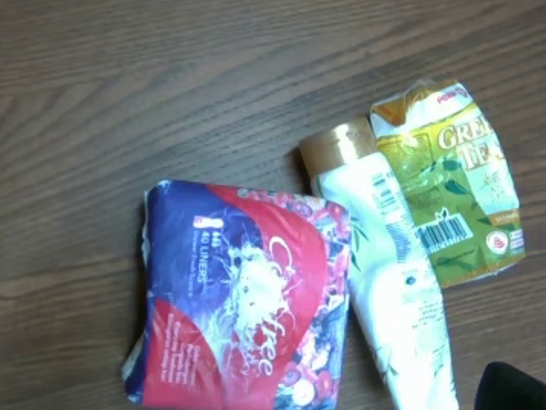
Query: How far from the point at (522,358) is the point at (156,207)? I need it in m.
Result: 0.287 m
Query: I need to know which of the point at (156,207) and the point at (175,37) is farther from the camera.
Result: The point at (175,37)
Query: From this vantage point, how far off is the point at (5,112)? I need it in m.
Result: 0.323 m
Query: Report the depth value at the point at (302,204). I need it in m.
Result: 0.307 m
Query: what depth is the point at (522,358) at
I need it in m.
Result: 0.382 m
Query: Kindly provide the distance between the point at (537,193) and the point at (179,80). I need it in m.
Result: 0.281 m
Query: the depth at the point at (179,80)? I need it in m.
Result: 0.353 m
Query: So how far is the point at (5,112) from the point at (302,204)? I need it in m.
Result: 0.212 m
